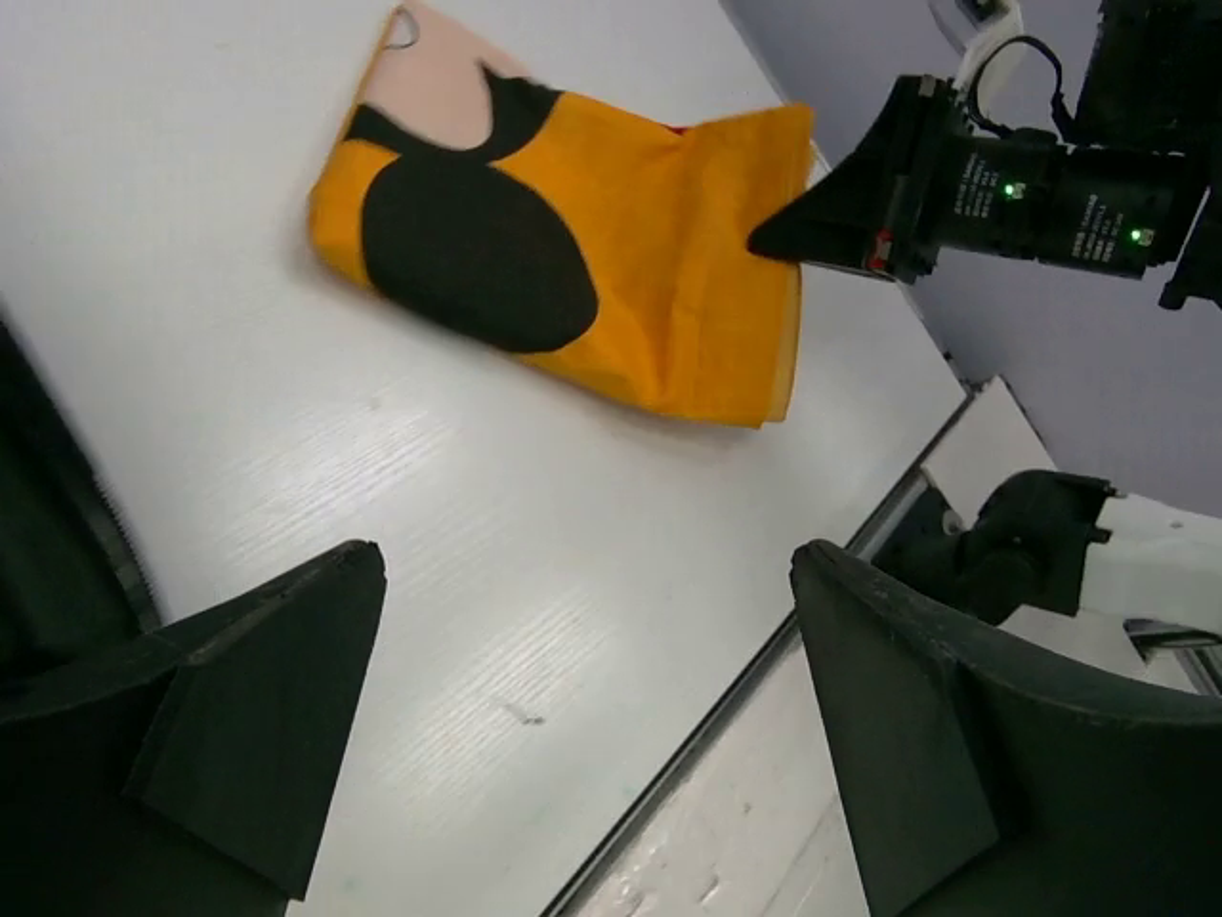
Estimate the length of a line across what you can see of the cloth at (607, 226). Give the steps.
Actual size ≈ 27.3 cm
Endpoints: (332, 151), (798, 278)
Size in pixels = √((798 − 332)² + (278 − 151)²) = 483 px
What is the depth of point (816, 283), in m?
0.636
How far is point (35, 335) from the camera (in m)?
0.311
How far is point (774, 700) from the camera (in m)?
0.467
